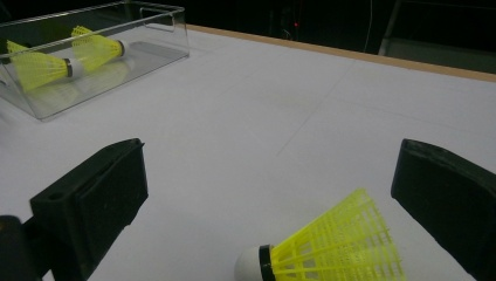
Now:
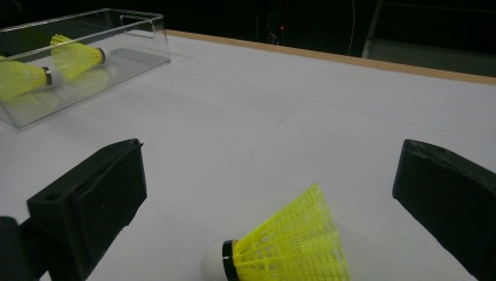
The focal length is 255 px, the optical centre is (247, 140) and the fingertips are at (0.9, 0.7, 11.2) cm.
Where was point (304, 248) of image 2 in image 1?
[355, 260]
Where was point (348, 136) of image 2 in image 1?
[377, 137]
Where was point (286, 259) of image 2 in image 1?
[333, 270]
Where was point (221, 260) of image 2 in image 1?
[258, 267]
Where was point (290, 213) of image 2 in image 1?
[335, 220]
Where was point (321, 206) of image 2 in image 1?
[373, 215]
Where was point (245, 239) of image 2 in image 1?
[282, 245]
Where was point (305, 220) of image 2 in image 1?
[355, 229]
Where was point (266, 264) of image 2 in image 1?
[309, 273]
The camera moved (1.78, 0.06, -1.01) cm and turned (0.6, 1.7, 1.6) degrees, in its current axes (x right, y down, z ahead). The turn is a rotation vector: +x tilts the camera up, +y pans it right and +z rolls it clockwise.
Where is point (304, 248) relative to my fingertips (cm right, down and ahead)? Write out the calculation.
In image 1: (355, 260)
Lens distortion: small
Without the rotation = (355, 260) rotated by (-0.6, -1.7, -1.6) degrees = (350, 259)
Shift in x = 350 − 304 = 46 px
Pixels from centre = 350 − 247 = 103 px
Depth = (focal length × move right − pixels from centre × move ahead) ÷ shift = (255 × 1.78 − 103 × (-1.01)) ÷ 46 = (453.9 − (-104.03)) ÷ 46 = 557.93 ÷ 46 = 12.1 cm
Right of the camera = (x − centre x) × depth ÷ focal length = (304 − 247) × 12.1 ÷ 255 = 2.7 cm
Down from the camera = (y − centre y) × depth ÷ focal length = (248 − 140) × 12.1 ÷ 255 = 5.1 cm
From the fingertips = (right, down, depth) − fingertips = (2.7, 5.1, 12.1) − (0.9, 0.7, 11.2) = (1.8, 4.4, 0.9) cm
Is that point where the fingertips would close? no
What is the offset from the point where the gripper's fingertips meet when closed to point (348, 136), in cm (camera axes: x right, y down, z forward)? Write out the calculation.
In image 1: (377, 137)
Lens distortion: small, but there's too little parallax to triangulate reliably
Depth by eye ≈ 26.6 cm
Right of the camera = (x − centre x) × depth ÷ focal length = (348 − 247) × 26.6 ÷ 255 = 10.5 cm
Down from the camera = (y − centre y) × depth ÷ focal length = (136 − 140) × 26.6 ÷ 255 = -0.4 cm
From the fingertips = (right, down, depth) − fingertips = (10.5, -0.4, 26.6) − (0.9, 0.7, 11.2) = (9.6, -1.1, 15.4) cm
Is that point where the fingertips would close? no
